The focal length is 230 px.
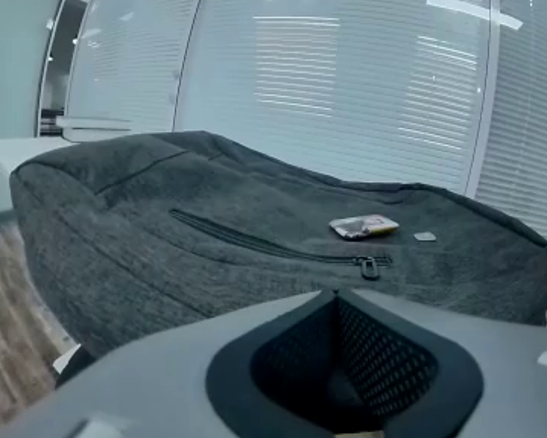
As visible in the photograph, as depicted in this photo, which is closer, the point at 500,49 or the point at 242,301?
the point at 242,301

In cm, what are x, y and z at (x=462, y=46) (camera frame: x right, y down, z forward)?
(55.6, -52.6, 41.6)

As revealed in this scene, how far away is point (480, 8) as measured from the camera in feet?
1.108

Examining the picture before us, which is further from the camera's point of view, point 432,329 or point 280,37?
point 280,37

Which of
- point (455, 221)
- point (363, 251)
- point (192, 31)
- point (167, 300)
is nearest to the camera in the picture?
point (167, 300)

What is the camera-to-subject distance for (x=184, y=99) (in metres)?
0.854

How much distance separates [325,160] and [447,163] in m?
0.393

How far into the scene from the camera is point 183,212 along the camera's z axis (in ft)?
0.574

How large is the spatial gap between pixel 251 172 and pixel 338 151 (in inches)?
17.63

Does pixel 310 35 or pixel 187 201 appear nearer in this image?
pixel 187 201

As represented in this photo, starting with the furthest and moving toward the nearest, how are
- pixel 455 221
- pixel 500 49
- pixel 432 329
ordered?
pixel 500 49 → pixel 455 221 → pixel 432 329

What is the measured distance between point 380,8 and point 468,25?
0.987 ft

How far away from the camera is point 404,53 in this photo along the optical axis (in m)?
0.504

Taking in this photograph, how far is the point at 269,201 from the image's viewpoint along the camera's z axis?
0.233 metres

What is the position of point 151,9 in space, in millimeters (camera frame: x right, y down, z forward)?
(-668, -953, 821)

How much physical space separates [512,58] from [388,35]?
43.0 cm

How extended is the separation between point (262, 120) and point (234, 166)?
0.502 meters

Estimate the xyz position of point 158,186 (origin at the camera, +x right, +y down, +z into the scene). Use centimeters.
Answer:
(-9.3, -2.4, 18.3)

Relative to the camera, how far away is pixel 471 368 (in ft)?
0.134

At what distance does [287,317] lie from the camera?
8.6cm

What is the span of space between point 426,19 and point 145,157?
835 millimetres

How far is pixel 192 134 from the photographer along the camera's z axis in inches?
12.16

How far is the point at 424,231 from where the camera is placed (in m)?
0.217
